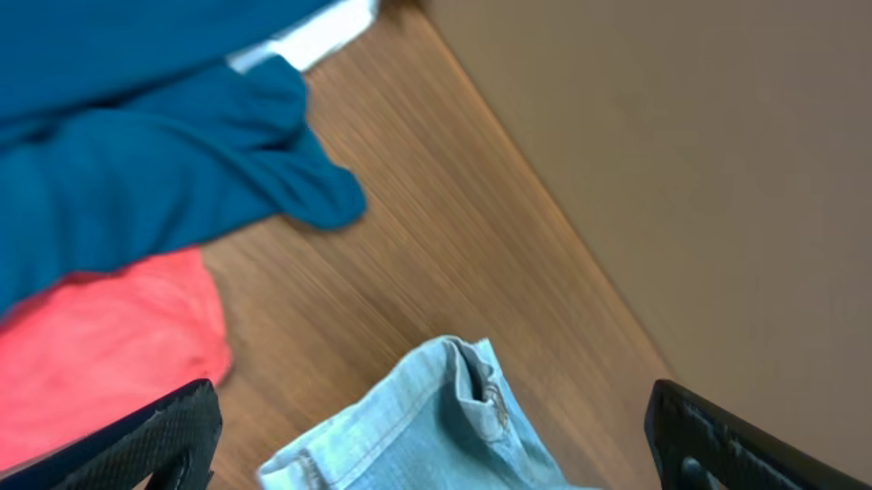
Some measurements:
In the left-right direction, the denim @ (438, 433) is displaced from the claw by 1 mm to the right.
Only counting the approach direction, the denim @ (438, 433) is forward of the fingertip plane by 156 mm.
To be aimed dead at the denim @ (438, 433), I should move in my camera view down.
